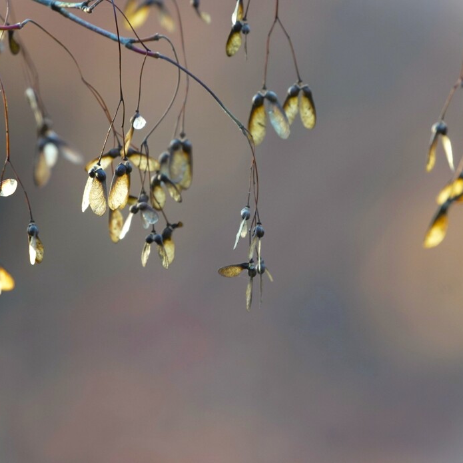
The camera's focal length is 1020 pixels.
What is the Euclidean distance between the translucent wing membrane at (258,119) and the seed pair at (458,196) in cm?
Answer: 12 cm.
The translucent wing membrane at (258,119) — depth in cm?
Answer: 59 cm.
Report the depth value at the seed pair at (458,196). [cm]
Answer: 57 cm.
